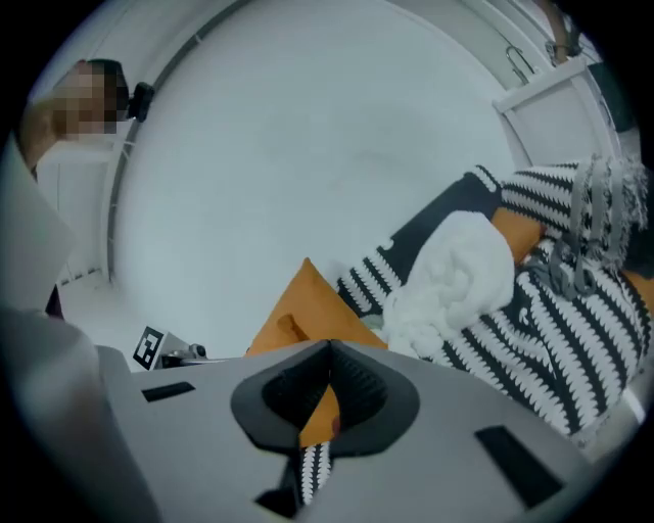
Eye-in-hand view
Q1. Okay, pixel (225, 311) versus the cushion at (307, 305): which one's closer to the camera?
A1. The cushion at (307, 305), it seems.

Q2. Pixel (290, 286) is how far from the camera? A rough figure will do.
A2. About 56 cm.

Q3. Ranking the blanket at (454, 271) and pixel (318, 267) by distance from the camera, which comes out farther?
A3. That's pixel (318, 267).

